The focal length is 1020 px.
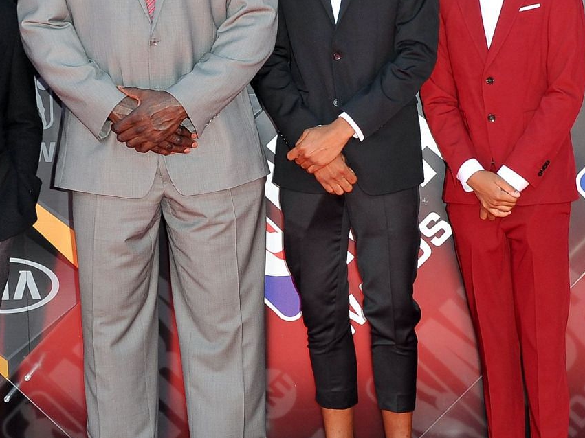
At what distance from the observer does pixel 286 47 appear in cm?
297

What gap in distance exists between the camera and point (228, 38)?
108 inches

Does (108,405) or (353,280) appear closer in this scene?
(108,405)

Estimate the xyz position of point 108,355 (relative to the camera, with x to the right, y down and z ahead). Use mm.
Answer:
(-513, 379, 2835)

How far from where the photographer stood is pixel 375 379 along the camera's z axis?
307cm

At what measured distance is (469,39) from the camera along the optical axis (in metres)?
3.00

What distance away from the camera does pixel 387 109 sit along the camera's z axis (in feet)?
9.38

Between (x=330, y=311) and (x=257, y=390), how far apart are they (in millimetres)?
316

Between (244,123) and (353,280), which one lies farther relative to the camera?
(353,280)

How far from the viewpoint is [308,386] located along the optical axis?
3507 millimetres

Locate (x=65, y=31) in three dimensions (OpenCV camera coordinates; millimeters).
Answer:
(-611, -507, 2710)

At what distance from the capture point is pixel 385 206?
2.95 metres

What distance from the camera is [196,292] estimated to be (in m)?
2.86

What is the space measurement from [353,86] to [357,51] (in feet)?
0.34

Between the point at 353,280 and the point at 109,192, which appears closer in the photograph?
the point at 109,192

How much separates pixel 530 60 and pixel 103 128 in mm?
1237

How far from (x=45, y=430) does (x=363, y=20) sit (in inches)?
68.4

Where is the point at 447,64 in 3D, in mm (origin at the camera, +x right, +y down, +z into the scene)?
(462, -463, 3062)

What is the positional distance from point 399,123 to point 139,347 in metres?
0.98

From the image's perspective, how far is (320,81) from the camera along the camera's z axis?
2.94 metres

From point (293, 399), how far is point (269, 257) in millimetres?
493
